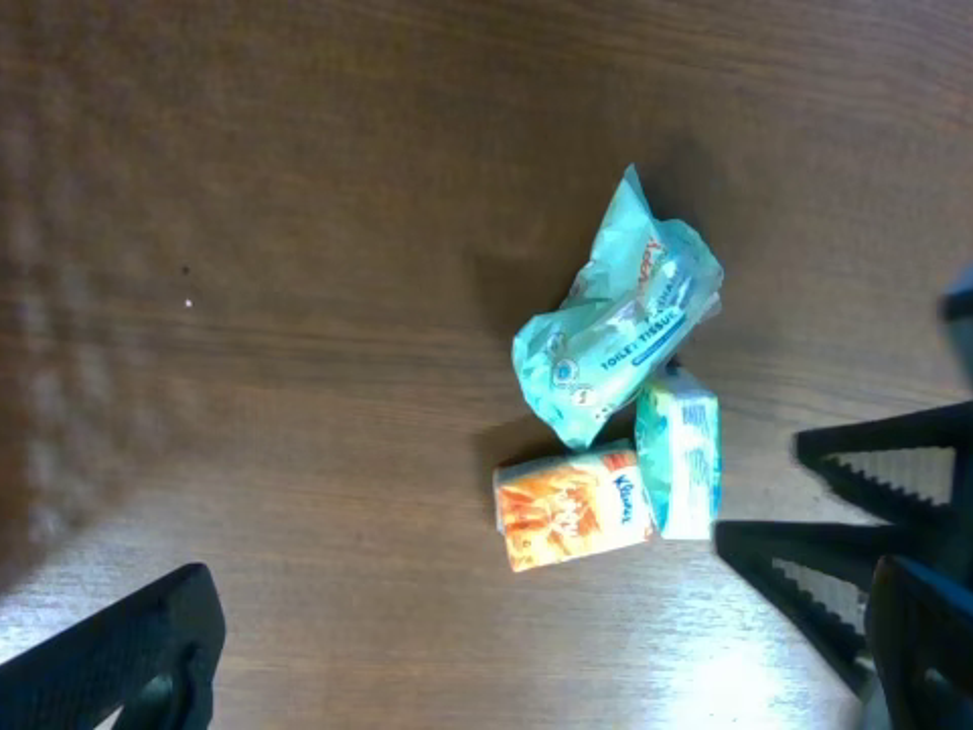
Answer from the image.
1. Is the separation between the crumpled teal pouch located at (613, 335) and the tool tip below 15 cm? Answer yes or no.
No.
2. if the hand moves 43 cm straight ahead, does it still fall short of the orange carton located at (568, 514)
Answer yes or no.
No.
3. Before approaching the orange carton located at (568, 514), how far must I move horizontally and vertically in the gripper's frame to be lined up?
The alignment correction needed for the orange carton located at (568, 514) in the tool frame is 1.0 cm right and 14.1 cm down.
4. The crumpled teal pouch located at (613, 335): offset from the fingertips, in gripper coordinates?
The gripper should go 2.9 cm right, 4.5 cm down and 20.0 cm forward.
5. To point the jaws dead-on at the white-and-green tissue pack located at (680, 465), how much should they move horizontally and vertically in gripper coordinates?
Go 6.1 cm right and 10.3 cm down.
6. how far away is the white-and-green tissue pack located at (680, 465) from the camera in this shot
Its depth is about 30.5 cm.
